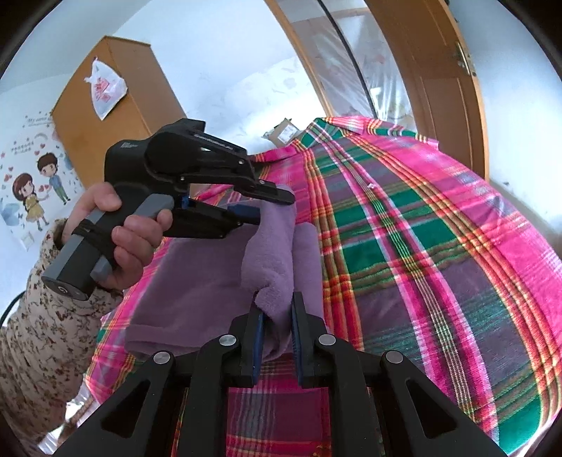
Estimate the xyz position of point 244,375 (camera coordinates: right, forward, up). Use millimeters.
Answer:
(-12, 63, -45)

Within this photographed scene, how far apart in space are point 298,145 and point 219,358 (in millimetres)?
624

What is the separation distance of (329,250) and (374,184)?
145 mm

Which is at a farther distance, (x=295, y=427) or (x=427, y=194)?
(x=427, y=194)

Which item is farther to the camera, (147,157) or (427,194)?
(427,194)

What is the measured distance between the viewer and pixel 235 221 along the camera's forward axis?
22.6 centimetres

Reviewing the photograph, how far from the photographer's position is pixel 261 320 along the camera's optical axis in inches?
3.68

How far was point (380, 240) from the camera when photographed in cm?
19.9

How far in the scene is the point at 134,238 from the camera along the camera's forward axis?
0.130m

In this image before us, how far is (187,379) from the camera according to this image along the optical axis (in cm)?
6.2

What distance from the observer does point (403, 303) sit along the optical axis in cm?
13.8

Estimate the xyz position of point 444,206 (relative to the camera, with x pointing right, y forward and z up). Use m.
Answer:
(0.183, 0.190, 0.040)

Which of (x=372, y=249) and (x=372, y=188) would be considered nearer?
(x=372, y=249)

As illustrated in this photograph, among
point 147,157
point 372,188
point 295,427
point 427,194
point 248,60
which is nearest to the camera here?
point 295,427

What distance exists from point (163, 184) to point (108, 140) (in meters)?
1.362

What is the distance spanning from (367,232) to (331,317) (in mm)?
105

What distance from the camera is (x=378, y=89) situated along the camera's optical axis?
1378 mm

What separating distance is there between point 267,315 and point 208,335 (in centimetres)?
6.9

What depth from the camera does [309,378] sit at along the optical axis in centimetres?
6.3

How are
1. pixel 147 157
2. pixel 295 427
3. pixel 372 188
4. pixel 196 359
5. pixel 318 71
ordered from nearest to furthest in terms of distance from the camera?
1. pixel 196 359
2. pixel 295 427
3. pixel 147 157
4. pixel 372 188
5. pixel 318 71

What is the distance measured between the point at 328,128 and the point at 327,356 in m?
0.631

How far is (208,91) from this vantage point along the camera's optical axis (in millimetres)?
1269

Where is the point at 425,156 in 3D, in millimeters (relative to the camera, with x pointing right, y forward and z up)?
(251, 292, 147)
